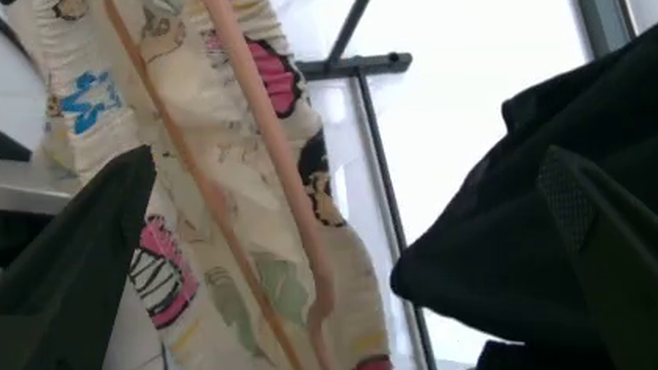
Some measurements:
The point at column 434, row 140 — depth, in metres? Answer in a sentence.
The distance between the lens and the point at column 434, row 140 is 1.296 m.
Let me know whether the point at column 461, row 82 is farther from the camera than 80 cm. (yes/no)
yes
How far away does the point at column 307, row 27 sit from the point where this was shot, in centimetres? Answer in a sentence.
Looking through the camera, the point at column 307, row 27 is about 127.3 cm away.
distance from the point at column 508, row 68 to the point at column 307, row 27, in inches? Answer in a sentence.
The point at column 508, row 68 and the point at column 307, row 27 are 22.3 in apart.
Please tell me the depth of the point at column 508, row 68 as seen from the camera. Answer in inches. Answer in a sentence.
In camera coordinates, the point at column 508, row 68 has a depth of 55.4 in.
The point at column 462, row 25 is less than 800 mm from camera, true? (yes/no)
no
